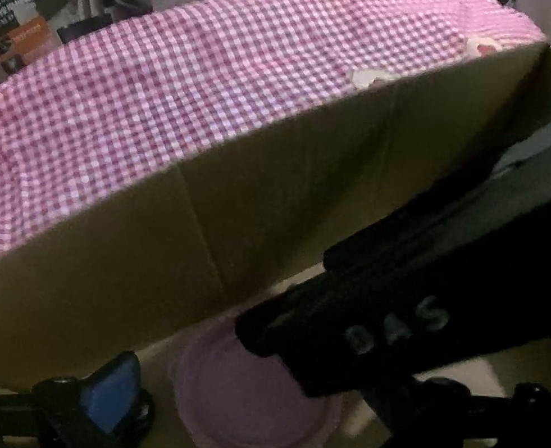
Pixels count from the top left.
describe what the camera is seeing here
A black gripper reaches into a cardboard box over a round purple object, with a pink and white checked cloth behind the box.
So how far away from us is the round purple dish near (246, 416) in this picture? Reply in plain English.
0.170 metres.
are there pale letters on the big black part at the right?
Yes, there are pale letters on it.
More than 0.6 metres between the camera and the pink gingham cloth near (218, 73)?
nope
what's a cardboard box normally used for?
Storing or shipping things
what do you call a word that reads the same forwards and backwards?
It's called a palindrome.
